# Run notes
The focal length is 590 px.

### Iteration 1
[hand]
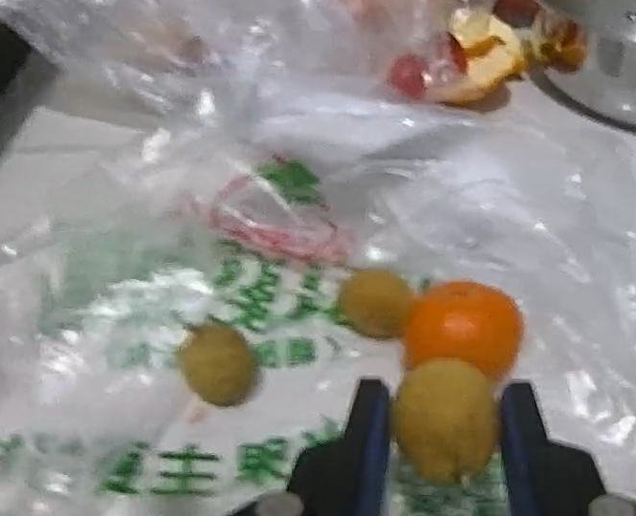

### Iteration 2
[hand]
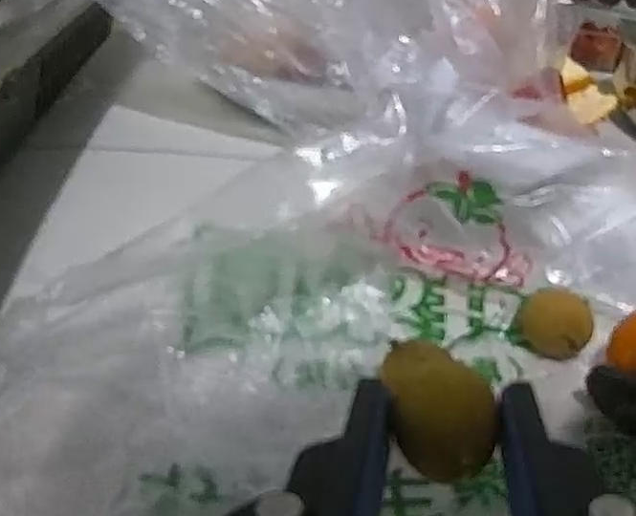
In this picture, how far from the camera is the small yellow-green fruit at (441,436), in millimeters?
107 mm
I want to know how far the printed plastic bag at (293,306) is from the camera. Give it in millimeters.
206 mm
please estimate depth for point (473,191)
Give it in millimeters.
208 mm
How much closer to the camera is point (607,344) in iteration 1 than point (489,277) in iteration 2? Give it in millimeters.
30 mm
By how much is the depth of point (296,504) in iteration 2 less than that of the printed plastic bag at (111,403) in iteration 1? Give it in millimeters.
113 mm
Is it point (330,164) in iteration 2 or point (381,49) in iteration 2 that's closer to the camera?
point (330,164) in iteration 2
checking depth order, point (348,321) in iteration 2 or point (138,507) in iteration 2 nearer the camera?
point (138,507) in iteration 2
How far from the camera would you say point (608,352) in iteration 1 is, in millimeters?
185 mm
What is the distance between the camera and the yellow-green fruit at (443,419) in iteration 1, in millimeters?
108 mm
